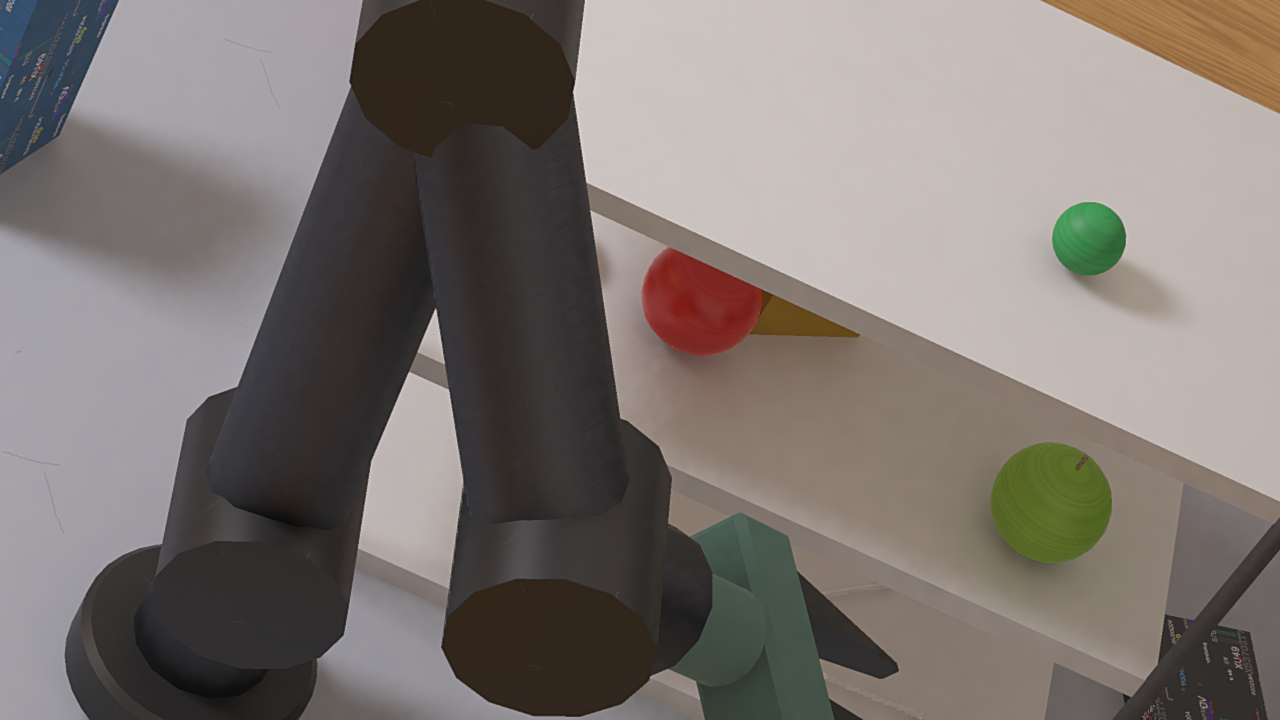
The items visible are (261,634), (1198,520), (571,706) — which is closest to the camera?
(571,706)

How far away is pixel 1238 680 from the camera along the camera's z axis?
2322 millimetres

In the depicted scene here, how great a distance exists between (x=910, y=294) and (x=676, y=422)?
0.159m

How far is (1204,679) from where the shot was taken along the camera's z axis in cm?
231.2

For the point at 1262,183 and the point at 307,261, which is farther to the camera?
the point at 1262,183

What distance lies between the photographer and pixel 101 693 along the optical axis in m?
2.005

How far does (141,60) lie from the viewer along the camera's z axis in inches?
91.80

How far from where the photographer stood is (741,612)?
188.9 centimetres

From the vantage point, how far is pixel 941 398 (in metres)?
2.170

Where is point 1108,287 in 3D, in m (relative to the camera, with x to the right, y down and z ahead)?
(0.230, -0.036, 2.047)

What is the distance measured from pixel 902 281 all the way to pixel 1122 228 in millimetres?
119

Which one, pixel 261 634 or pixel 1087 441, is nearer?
pixel 261 634

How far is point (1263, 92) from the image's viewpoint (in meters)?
4.322

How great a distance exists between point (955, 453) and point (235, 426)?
425mm

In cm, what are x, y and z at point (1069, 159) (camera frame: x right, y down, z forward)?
(21.6, -10.1, 209.9)

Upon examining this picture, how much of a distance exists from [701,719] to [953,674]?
15.8 cm

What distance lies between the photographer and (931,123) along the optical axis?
207.4cm

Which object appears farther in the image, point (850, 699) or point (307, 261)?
point (850, 699)

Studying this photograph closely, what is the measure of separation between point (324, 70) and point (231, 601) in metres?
0.526

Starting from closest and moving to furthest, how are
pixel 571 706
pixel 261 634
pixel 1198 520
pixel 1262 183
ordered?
pixel 571 706
pixel 261 634
pixel 1262 183
pixel 1198 520

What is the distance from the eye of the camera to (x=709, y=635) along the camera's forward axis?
187.0 cm

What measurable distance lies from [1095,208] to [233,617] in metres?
0.462

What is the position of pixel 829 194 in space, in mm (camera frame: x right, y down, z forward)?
(91, -80, 2008)
